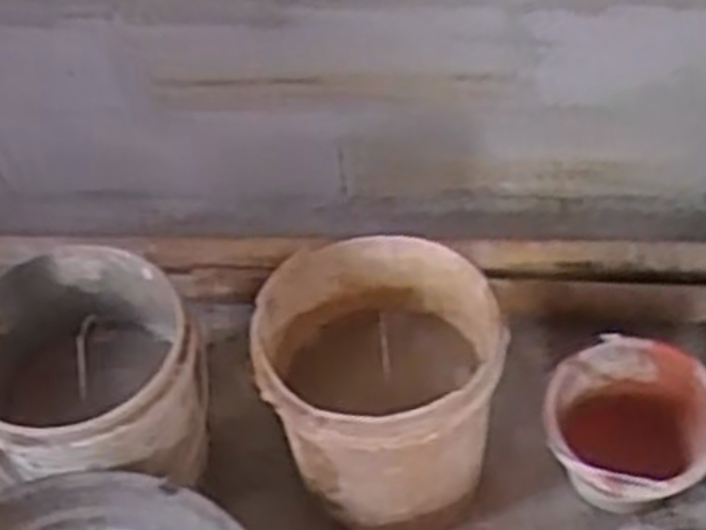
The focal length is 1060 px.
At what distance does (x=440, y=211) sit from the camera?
1601 mm

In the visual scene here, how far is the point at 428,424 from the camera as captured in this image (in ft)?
3.762

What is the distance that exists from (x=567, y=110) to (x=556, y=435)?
0.433 m

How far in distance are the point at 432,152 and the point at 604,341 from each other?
14.39 inches

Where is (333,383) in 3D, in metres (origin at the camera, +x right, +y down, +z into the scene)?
(-0.025, 0.152, 1.359)

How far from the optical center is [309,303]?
132.9 cm

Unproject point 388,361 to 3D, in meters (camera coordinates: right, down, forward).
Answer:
(0.046, 0.124, 1.347)

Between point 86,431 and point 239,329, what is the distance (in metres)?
0.470

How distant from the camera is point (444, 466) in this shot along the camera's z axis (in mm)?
1244

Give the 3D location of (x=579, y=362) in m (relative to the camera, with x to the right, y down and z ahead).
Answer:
(0.288, 0.125, 1.339)

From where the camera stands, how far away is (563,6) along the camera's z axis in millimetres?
1240

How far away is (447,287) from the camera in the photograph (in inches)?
50.57

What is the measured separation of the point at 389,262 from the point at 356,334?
0.370 feet

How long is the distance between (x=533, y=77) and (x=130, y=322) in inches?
23.91

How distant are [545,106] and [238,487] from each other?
69.2cm

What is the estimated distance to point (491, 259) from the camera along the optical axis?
4.956 ft

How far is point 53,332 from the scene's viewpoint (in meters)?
1.405

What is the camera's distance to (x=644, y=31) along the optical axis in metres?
1.294
